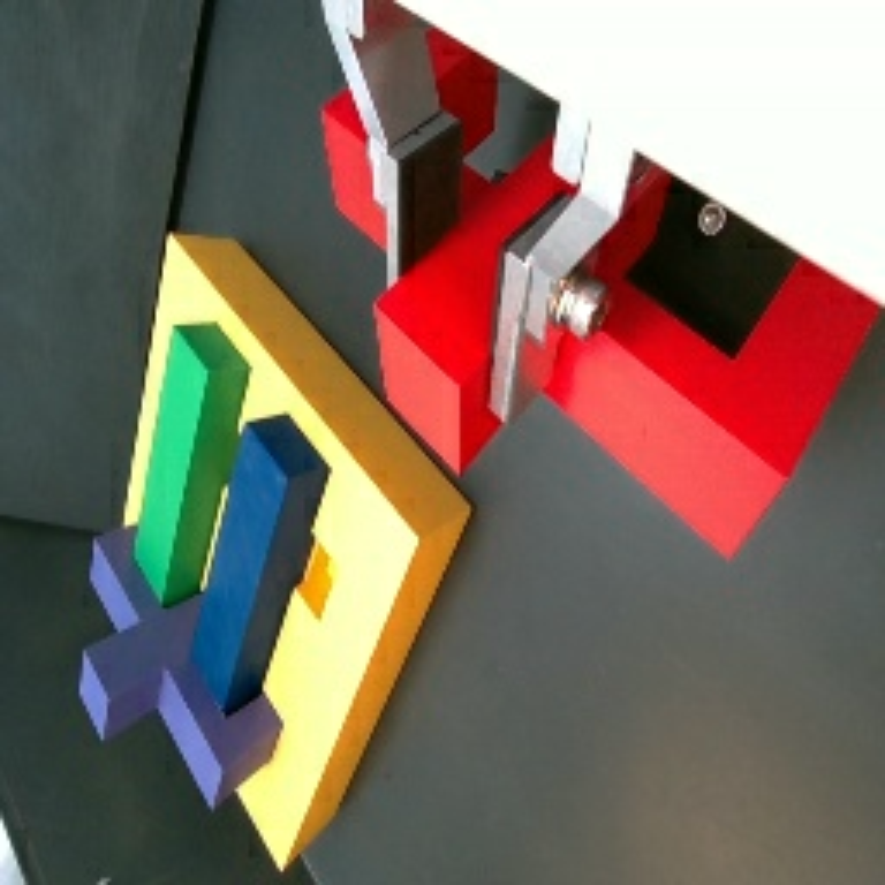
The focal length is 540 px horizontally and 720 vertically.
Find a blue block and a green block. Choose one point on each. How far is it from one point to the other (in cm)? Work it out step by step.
Blue block: at (274, 492), depth ≈ 27.2 cm
Green block: at (205, 382), depth ≈ 29.5 cm
Difference in the image plane ≈ 6.3 cm
Depth difference = 29.5 − 27.2 = 2.3 cm
Straight-line distance = √(difference in the image plane² + depth difference²) = √(6.3² + 2.3²) = 6.7 cm
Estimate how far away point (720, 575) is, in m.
0.233
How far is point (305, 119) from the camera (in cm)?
33.9
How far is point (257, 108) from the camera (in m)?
0.362
